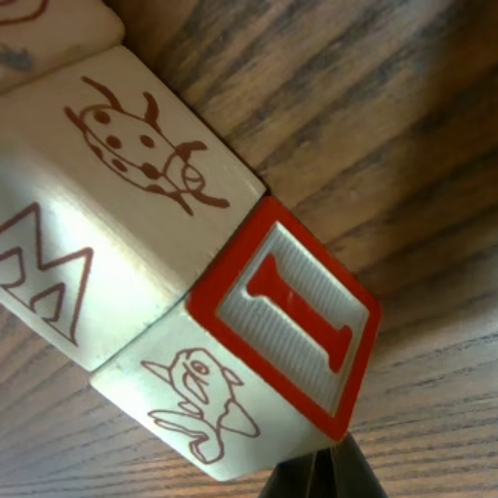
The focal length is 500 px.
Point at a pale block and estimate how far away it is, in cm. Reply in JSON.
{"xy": [91, 196], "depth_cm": 6.1}
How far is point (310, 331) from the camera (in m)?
0.078
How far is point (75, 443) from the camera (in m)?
0.165
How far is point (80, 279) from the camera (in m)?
0.066
